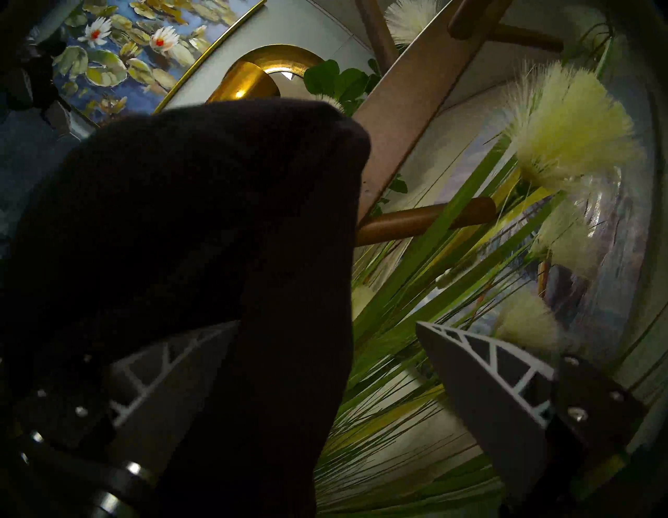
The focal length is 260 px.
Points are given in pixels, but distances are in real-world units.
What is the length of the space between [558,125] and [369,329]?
241mm

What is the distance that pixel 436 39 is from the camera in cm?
21.5

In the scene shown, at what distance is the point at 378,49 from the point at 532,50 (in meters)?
1.258

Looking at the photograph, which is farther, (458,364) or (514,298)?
(514,298)

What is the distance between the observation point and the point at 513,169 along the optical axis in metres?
0.198

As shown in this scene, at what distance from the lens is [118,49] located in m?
1.047

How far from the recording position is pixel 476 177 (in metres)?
0.194

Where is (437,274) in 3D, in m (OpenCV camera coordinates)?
(0.119, 0.020, 0.275)

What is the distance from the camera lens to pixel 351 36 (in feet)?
4.772

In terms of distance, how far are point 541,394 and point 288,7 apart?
2.047 meters

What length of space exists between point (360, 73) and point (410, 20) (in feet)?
2.371

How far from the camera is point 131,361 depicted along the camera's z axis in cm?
6.1

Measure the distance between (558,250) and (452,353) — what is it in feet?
1.253

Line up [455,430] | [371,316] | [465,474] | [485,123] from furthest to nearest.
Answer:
[485,123]
[455,430]
[465,474]
[371,316]

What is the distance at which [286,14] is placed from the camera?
4.316ft

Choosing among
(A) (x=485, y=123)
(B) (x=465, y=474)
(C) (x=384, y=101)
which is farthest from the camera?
(A) (x=485, y=123)

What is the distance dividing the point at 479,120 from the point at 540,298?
100.9 centimetres

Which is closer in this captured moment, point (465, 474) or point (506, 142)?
point (506, 142)

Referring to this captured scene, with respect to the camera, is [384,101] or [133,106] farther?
[133,106]

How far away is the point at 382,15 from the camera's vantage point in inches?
9.49

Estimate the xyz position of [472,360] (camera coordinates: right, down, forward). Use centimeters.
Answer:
(4.4, 3.2, 7.3)

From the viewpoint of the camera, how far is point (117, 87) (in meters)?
1.104

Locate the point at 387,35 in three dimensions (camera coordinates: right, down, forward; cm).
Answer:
(6.1, -23.6, 23.6)
